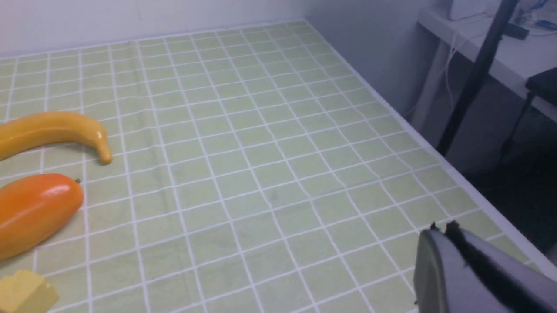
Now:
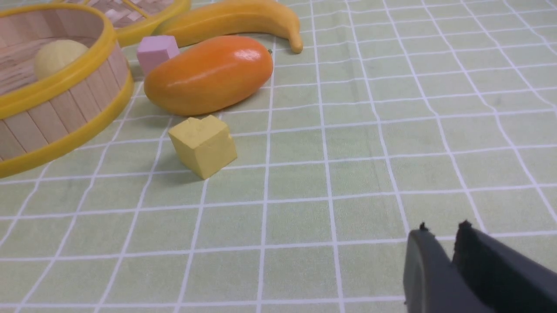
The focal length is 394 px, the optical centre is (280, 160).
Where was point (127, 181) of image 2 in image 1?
out of view
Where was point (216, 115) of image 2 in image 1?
[30, 254]
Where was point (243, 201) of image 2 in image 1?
out of view
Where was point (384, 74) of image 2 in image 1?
[189, 179]
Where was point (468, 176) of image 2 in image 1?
[254, 272]
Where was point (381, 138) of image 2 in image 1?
[189, 249]
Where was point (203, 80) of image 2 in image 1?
[12, 227]
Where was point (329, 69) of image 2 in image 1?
[140, 179]
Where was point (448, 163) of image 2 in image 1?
[240, 263]
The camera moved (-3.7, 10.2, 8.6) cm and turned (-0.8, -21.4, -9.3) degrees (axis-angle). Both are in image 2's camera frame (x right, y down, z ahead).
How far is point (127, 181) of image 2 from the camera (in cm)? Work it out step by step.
Same point in image 1: out of view, so can't triangulate
Depth by eye ≈ 32.9 cm
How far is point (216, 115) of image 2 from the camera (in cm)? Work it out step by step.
Same point in image 1: (30, 254)
Lens distortion: small
With the camera's turn undone = (30, 254) rotated by (0.8, 21.4, 9.3) degrees = (194, 210)
Parallax in y = 210 - 115 = 95 px
Pixels from centre = 210 - 160 = 50 px
Depth = (focal length · move down - pixels from centre · move ahead) / parallax = (394 · 10.2 - 50 · 8.6) / 95 = (4018.8 - 430) / 95 = 3588.8 / 95 = 37.8 cm
